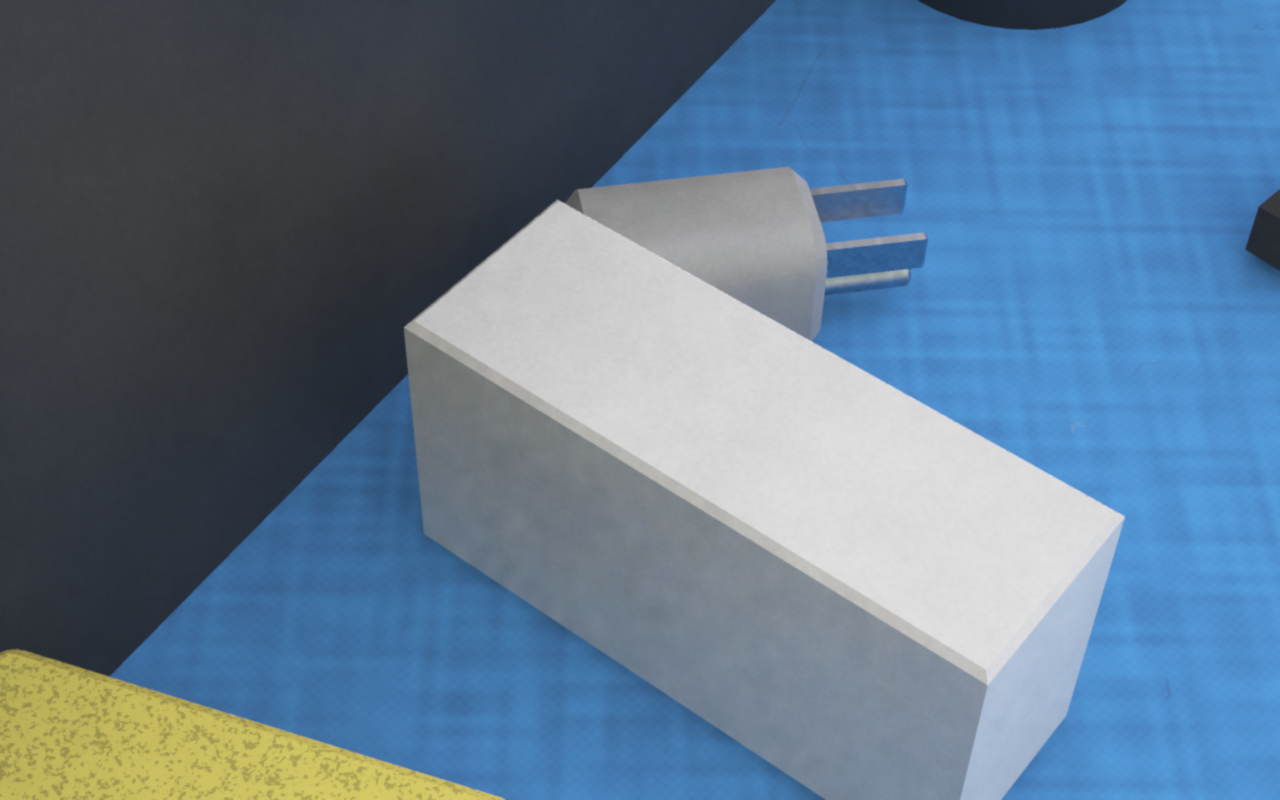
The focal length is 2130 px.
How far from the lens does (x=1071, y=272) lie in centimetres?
36.1

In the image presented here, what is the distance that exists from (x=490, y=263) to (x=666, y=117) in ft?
0.332

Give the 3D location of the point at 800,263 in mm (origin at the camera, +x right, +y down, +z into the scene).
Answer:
(25, -21, 329)

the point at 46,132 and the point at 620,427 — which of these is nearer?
the point at 46,132

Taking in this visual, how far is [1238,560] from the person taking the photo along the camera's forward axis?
32.1 cm

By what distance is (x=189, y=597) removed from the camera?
313 millimetres

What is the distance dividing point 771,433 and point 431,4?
0.081 m

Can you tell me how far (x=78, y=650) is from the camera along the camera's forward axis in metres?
0.294

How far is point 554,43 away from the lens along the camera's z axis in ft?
1.111

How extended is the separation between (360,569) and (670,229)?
0.070 m

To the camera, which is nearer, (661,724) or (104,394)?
(104,394)

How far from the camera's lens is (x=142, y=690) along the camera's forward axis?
26.8 centimetres

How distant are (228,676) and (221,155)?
0.078 metres

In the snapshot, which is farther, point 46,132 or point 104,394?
point 104,394

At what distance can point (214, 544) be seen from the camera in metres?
0.313

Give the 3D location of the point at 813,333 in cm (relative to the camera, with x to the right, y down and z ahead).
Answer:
(2.8, -1.1, 34.1)

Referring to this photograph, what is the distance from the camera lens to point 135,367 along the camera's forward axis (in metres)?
0.277

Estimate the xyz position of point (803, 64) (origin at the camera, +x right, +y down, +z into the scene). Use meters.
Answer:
(0.030, -0.063, 0.397)

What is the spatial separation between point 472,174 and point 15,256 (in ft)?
0.330

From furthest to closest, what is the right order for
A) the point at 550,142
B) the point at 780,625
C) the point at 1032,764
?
the point at 550,142
the point at 1032,764
the point at 780,625

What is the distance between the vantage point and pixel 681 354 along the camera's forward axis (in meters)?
0.283

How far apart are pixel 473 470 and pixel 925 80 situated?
0.141m

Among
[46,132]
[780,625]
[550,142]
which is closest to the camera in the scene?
[46,132]
